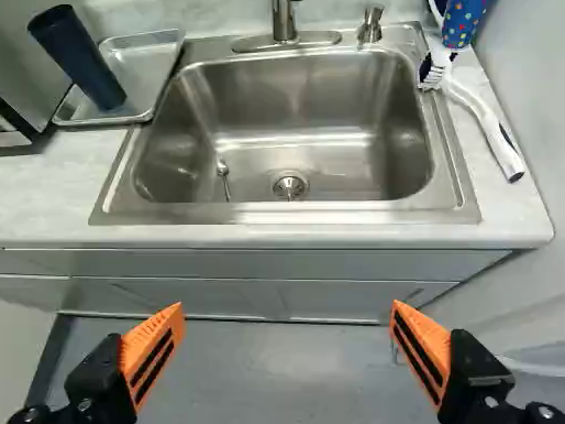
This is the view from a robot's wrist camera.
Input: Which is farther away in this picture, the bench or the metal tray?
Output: the metal tray
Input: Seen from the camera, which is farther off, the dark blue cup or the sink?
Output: the sink
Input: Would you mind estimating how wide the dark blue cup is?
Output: 78 mm
